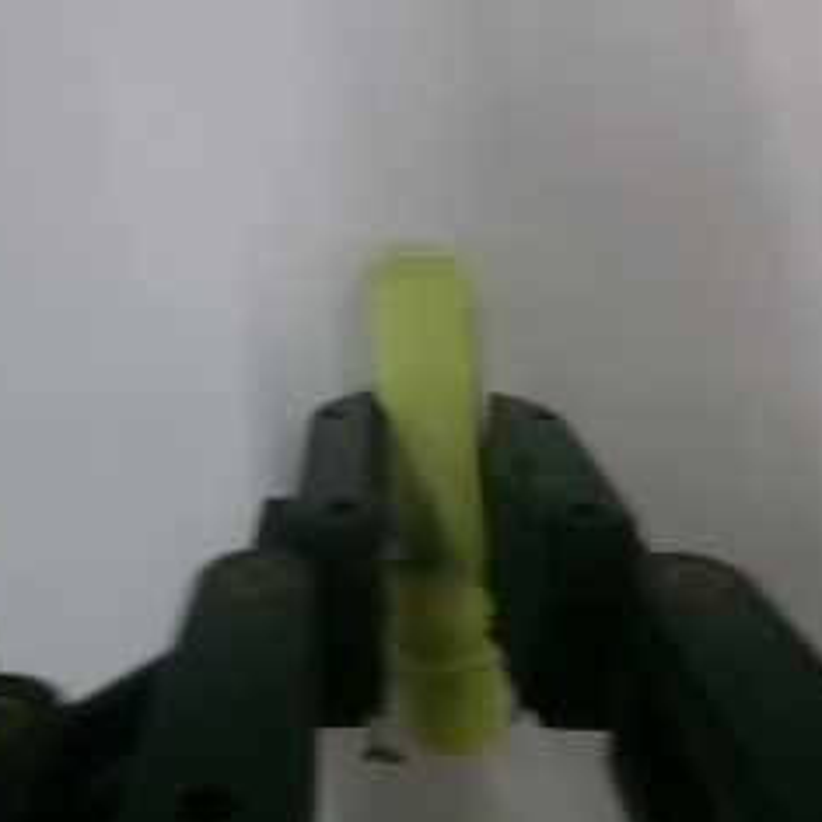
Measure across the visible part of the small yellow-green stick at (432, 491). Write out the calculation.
Actual span ≈ 6.0 cm
Edges: (413, 255), (454, 753)
Apparent span = √((454 - 413)² + (753 - 255)²) = 500 px
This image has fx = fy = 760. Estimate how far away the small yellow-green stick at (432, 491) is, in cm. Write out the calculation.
Depth = focal length × actual span / apparent span = 760 × 6.0 / 500 = 9.1 cm
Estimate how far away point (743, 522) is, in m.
0.112
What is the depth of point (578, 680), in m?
0.077
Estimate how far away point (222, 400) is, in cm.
11.2
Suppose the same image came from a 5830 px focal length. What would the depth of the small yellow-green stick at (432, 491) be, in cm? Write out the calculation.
Depth = focal length × actual span / apparent span = 5830 × 6.0 / 500 = 70.0 cm
